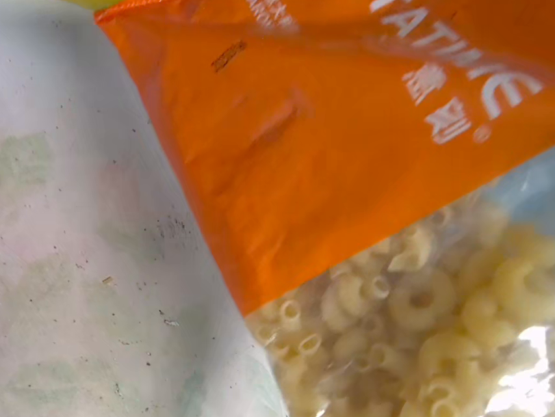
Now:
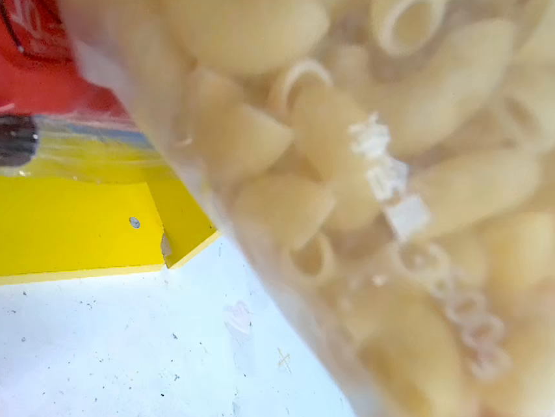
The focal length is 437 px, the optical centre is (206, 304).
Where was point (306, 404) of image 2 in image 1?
hidden
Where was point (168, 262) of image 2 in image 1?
hidden
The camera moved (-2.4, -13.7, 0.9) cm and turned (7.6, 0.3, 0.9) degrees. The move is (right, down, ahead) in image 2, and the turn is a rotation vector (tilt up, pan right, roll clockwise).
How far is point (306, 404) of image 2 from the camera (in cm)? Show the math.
Match in image 1: hidden, so can't triangulate
Estimated depth ~ 44.1 cm
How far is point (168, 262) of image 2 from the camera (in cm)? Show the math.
Match in image 1: hidden, so can't triangulate
Estimated depth ~ 37.7 cm
